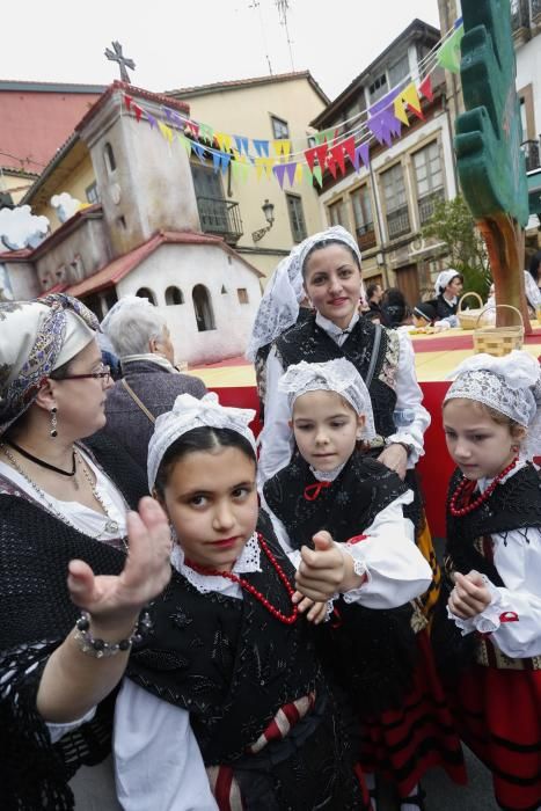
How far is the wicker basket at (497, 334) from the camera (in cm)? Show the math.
Opposite edges: (473, 331), (525, 331)
Physical size ≈ 27.5 cm
Size in the image = 525 - 473 = 52 px
Focal length ≈ 450 px
Distance = focal length * physical size / size in the image = 450 * 27.5 / 52 = 238.0 cm
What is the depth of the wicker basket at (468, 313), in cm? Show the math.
Opposite edges: (474, 291), (466, 329)
Physical size ≈ 34.7 cm
Size in the image = sqrt((474 - 466)^2 + (329 - 291)^2) = 39 px
Distance = focal length * physical size / size in the image = 450 * 34.7 / 39 = 400.4 cm
